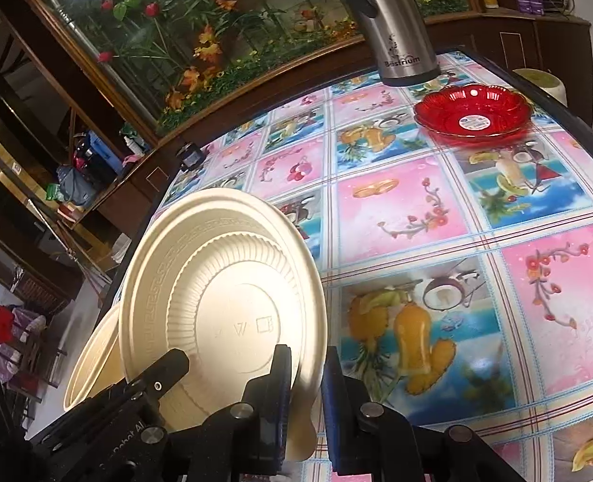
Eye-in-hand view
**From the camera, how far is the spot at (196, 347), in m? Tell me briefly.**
The z-distance from the camera to the spot at (196, 347) is 0.184 m.

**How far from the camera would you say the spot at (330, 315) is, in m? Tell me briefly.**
The estimated depth of the spot at (330, 315) from the camera is 0.243 m.

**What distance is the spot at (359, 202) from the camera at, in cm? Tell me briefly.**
Looking through the camera, the spot at (359, 202) is about 32.0 cm away.

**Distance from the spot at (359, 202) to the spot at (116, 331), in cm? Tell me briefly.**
Taking depth into account, the spot at (116, 331) and the spot at (359, 202) are 28.3 cm apart.

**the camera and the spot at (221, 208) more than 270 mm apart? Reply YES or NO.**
NO

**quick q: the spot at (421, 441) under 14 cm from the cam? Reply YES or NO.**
YES

